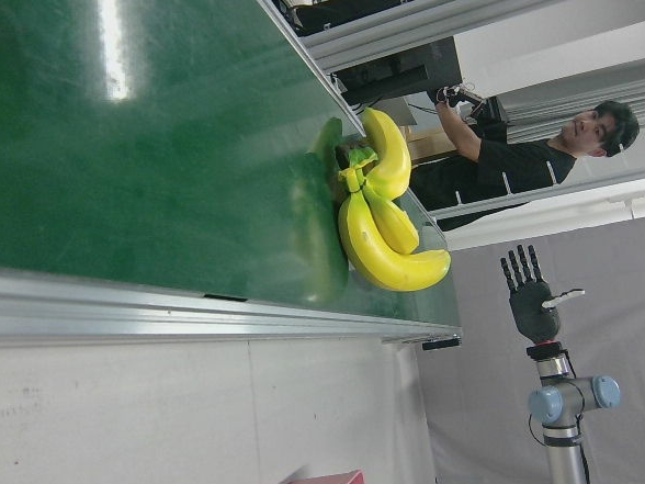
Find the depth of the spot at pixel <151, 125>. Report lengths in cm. 24.7 centimetres.
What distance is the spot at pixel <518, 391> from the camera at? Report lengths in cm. Its depth is about 163.4 centimetres.
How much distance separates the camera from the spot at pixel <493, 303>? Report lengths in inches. Roughly 67.1 inches.
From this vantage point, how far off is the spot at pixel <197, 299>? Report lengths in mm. Around 259 millimetres.
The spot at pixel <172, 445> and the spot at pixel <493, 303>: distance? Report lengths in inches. I get 54.6 inches.
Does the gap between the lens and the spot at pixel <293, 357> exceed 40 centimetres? Yes.
